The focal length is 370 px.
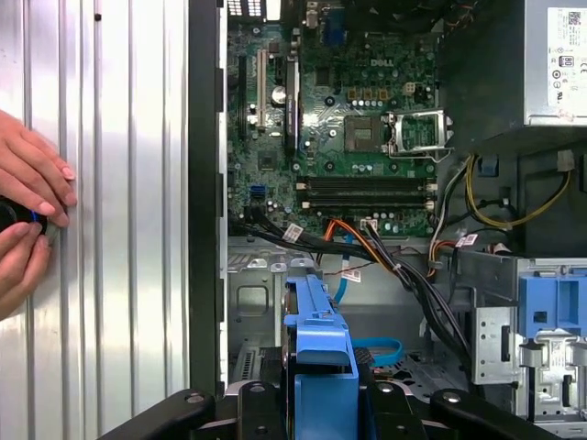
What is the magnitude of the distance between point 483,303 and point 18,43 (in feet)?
1.882

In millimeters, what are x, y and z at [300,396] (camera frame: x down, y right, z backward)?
(56, 3, -118)

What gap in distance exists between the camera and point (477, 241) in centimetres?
43.0

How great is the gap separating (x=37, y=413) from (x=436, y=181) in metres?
0.540

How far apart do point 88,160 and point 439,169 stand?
41.8 cm

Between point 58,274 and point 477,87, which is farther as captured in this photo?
point 58,274

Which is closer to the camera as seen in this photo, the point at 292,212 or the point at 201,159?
the point at 201,159

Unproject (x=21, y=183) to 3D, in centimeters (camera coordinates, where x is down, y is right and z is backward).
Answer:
(-4.2, -28.3, -37.7)

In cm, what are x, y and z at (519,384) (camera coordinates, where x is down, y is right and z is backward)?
(12.7, 18.1, -28.5)

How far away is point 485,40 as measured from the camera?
0.337 m

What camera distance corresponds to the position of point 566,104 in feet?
0.938

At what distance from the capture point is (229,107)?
0.412 m

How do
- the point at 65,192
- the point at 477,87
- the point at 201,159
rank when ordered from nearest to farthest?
the point at 201,159
the point at 477,87
the point at 65,192

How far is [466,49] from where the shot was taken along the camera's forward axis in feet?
1.223

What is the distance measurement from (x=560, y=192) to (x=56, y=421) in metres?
0.612

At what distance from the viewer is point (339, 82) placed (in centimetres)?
41.4

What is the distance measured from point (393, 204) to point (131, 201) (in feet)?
1.000

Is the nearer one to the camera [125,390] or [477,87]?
[477,87]

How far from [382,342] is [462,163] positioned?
0.760 feet

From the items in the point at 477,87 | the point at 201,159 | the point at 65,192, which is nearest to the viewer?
the point at 201,159

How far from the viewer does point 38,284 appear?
1.386ft

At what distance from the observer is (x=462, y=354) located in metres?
0.312

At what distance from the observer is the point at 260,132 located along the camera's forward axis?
0.414m
